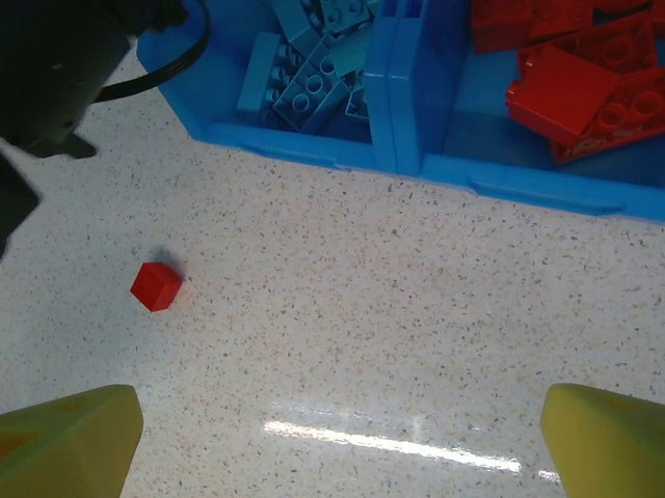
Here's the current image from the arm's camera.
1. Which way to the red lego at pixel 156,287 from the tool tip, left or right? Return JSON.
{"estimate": "left"}
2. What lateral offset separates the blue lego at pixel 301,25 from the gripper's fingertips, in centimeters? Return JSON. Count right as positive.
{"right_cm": -2.5}
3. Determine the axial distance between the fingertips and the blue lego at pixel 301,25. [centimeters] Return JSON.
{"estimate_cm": 24.9}
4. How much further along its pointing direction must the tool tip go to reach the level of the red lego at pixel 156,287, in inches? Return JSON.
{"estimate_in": 9.0}
